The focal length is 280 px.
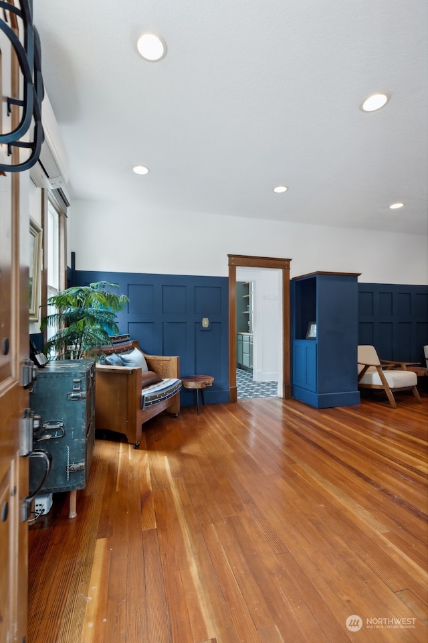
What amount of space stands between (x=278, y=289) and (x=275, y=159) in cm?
212

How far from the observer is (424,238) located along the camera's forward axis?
514 centimetres

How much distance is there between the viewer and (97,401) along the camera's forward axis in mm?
2625

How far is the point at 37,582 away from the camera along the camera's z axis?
123 centimetres

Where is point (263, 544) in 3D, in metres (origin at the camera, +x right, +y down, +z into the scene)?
(0.26, 1.17, 1.46)

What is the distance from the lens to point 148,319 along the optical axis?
12.6 ft

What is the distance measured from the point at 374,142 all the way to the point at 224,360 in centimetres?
299

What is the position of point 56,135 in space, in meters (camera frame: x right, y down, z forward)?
(-1.12, -1.32, 1.98)

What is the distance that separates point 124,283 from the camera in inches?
148

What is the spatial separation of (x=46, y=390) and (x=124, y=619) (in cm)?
109

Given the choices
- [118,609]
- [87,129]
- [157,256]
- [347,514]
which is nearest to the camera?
[118,609]

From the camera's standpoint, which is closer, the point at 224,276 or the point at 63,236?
the point at 63,236

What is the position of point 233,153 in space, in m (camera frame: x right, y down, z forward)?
(0.18, -1.53, 2.55)

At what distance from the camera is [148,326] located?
385 cm

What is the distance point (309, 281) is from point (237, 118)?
2.87 meters

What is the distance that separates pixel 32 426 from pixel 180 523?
47.5 inches

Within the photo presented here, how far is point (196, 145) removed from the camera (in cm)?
243

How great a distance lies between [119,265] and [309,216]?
285 centimetres

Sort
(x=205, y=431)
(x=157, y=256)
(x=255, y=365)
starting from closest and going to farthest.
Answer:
(x=205, y=431) → (x=157, y=256) → (x=255, y=365)

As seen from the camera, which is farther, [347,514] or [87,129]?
[87,129]

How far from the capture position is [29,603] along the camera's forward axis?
1.14m

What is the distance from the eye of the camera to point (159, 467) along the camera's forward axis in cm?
224

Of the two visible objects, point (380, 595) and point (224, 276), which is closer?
point (380, 595)
